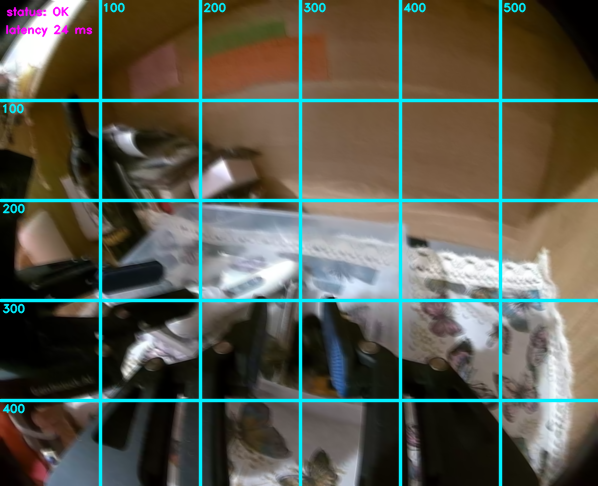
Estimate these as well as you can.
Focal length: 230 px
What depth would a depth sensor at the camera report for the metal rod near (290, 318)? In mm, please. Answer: Estimated at 198 mm.
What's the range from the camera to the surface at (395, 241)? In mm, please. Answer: That's 205 mm.
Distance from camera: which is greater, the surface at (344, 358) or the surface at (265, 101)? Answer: the surface at (265, 101)
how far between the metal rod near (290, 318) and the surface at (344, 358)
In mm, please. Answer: About 128 mm, straight-line.
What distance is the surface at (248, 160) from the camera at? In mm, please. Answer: 319 mm.
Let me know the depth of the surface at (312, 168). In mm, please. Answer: Maybe 305 mm.
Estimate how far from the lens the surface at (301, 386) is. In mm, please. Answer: Its depth is about 158 mm.
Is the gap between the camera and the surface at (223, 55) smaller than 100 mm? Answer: no
